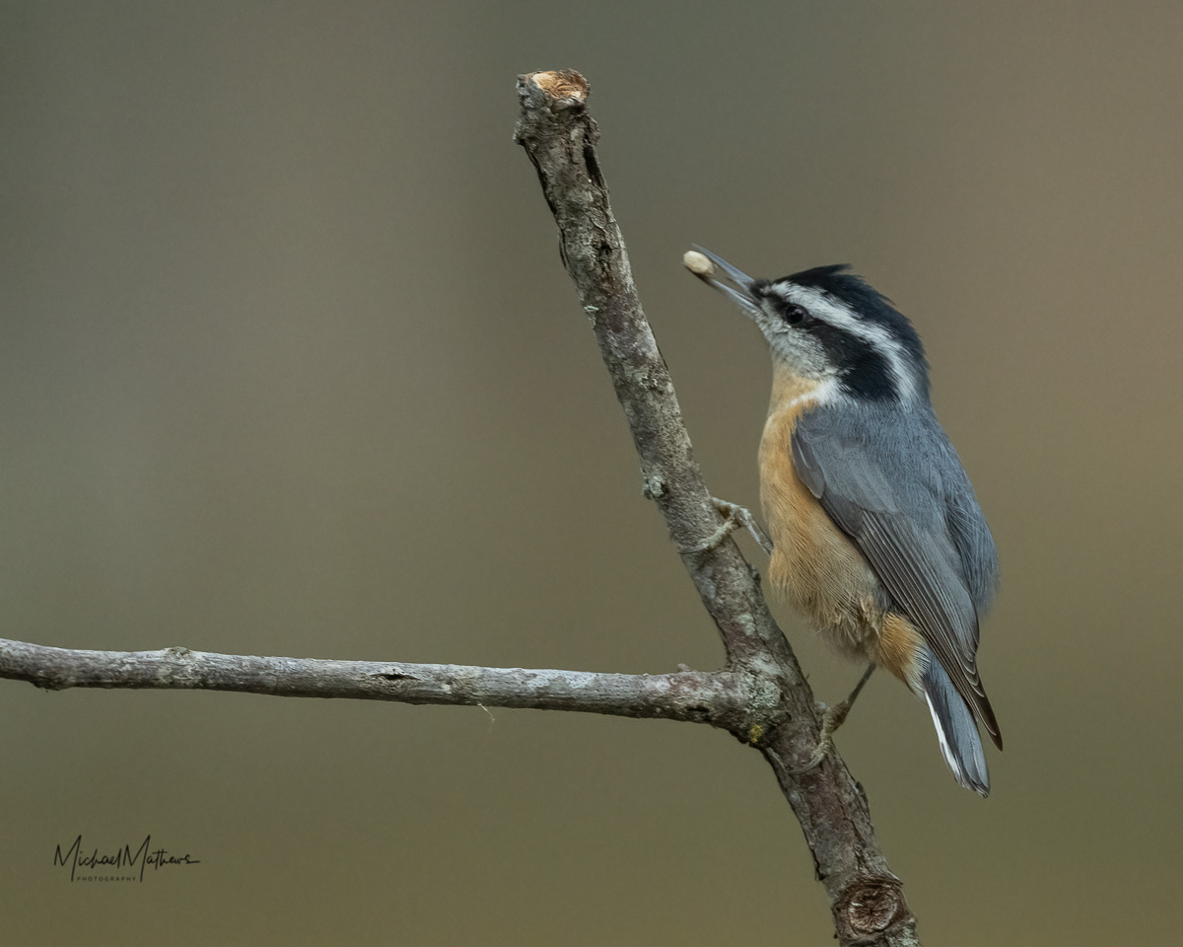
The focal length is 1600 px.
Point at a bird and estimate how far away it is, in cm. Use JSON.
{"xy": [869, 497], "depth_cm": 27.4}
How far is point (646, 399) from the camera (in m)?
0.255
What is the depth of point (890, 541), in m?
0.271
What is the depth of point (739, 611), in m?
0.261
